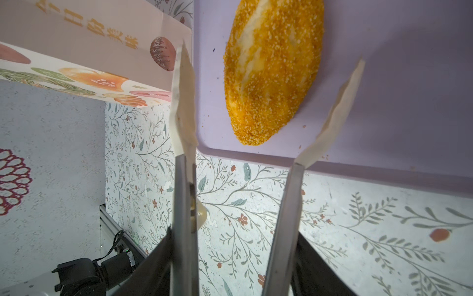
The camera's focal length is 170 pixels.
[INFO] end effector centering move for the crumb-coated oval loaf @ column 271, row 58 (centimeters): right 3.2, up 8.5
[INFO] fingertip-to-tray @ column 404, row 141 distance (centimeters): 14.7
